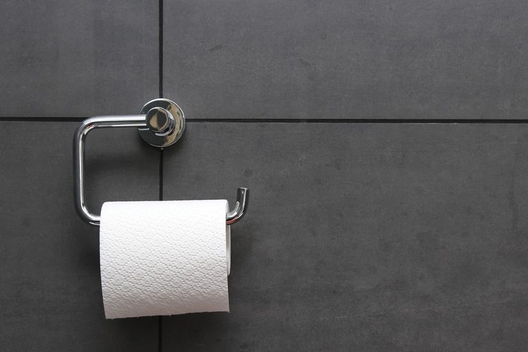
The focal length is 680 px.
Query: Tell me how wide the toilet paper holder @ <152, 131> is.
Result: 14.8cm.
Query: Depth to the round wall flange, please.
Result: 55.8cm.
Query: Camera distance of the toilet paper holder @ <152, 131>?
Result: 56.6cm.
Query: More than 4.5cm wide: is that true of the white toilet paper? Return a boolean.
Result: True
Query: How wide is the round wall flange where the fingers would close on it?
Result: 4.0cm.
